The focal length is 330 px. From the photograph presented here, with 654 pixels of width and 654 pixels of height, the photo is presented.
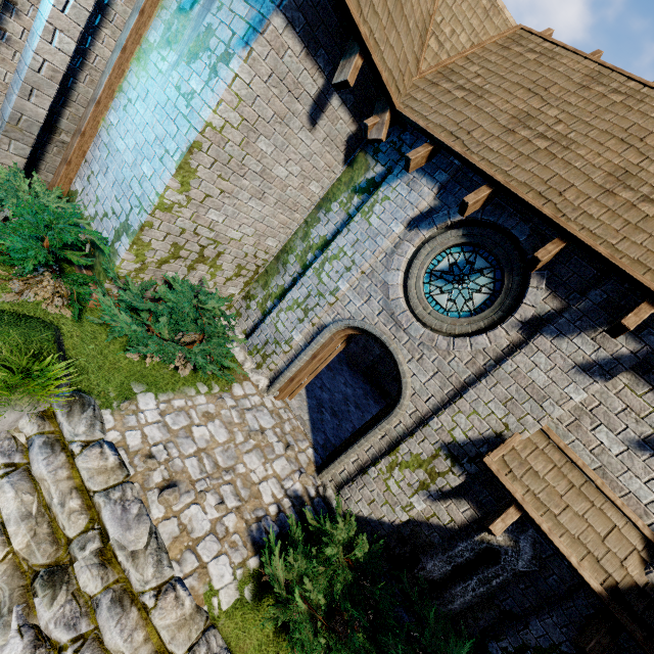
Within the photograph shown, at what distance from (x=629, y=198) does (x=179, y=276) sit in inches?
299

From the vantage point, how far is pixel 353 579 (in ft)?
15.4

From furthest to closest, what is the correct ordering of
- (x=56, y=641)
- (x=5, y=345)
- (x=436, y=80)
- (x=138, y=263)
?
(x=436, y=80)
(x=138, y=263)
(x=5, y=345)
(x=56, y=641)

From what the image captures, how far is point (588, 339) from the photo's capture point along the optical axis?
4.56m

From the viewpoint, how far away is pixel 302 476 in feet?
20.2

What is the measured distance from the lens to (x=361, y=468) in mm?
6180

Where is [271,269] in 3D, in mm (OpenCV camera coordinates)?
(-1329, -1377, 7801)

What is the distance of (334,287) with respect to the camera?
665 centimetres

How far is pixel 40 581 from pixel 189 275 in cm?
498

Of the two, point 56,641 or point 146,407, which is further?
point 146,407

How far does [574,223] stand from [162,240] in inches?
255

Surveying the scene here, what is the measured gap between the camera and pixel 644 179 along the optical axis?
4.84 m

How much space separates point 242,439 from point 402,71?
7.24 metres

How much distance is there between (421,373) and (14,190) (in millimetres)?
7621

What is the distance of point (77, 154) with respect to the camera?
21.1ft

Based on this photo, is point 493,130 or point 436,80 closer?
point 493,130

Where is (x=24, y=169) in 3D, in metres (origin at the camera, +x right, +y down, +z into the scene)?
(-5.86, -3.05, 6.32)

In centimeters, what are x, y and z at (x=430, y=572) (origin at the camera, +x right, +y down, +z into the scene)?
(171, 405, 539)

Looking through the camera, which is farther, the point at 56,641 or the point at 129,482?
the point at 129,482

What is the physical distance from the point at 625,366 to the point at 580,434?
1125mm

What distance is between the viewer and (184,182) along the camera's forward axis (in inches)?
206

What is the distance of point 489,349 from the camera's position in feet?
17.2

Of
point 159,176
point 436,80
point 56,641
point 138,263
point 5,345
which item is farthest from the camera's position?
point 436,80
